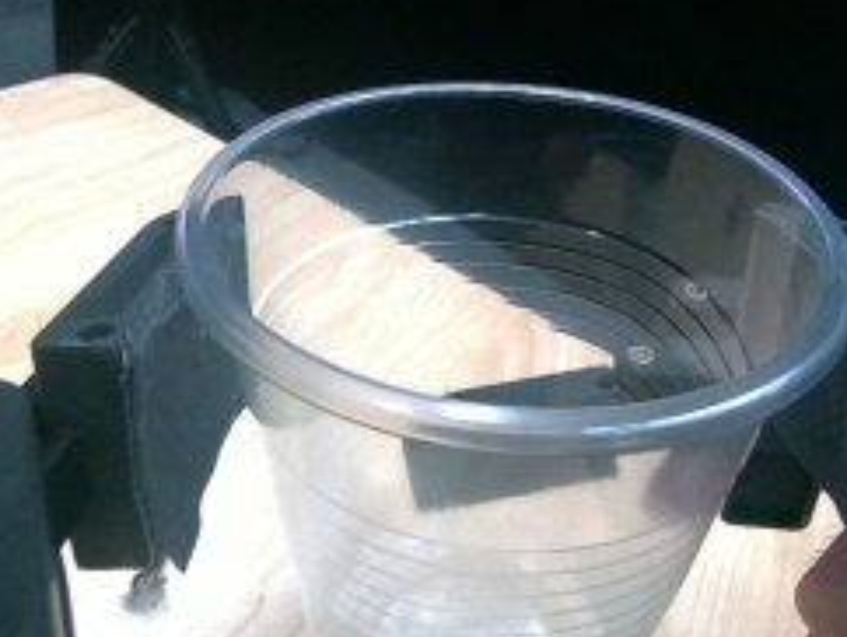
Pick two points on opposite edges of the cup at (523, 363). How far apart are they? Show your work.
Real size: about 5.5 cm
Endpoints: (239, 363), (831, 363)
Size in pixels = 831 - 239 = 592 px
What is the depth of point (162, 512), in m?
0.078
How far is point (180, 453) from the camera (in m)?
0.081
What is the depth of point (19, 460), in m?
0.063
